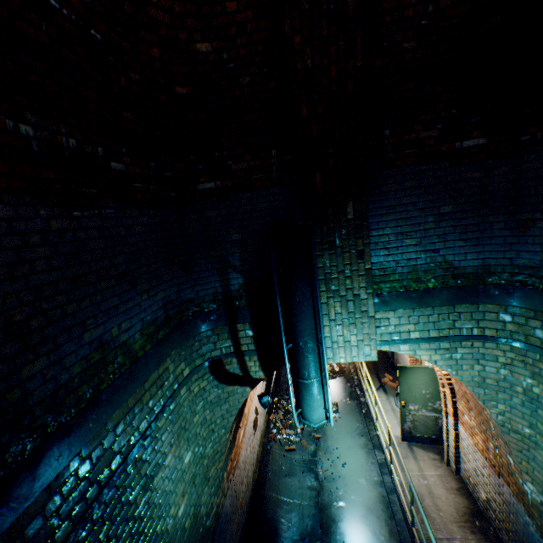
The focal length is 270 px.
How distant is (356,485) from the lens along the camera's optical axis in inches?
274

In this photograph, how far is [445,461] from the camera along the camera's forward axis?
6.19 m

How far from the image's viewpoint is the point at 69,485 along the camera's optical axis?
77.3 inches

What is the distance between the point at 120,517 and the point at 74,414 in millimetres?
1136

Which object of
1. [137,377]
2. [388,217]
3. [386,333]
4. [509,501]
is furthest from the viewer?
[509,501]

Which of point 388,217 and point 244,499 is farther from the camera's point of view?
point 244,499

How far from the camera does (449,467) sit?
19.9 feet

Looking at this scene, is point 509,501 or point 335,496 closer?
point 509,501

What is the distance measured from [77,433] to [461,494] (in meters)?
7.15

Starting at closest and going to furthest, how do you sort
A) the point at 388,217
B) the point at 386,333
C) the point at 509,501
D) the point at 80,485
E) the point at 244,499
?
the point at 80,485
the point at 388,217
the point at 386,333
the point at 509,501
the point at 244,499

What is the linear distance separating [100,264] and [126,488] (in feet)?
6.81

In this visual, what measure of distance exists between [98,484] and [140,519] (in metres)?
0.80

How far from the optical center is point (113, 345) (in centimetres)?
253

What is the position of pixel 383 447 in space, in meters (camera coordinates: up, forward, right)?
(-4.41, 6.80, 2.81)

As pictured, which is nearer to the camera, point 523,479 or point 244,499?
point 523,479

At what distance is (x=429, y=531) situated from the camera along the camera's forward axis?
3.95 m

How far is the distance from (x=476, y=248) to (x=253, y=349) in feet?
11.2

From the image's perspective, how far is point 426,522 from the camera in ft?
13.3

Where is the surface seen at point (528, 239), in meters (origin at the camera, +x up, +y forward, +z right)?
(0.38, 3.21, 3.03)

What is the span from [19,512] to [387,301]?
4.00 meters

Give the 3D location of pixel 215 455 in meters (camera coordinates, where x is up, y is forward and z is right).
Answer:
(-2.93, 4.33, -0.89)

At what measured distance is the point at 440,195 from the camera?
11.5 feet

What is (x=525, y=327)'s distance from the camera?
342cm
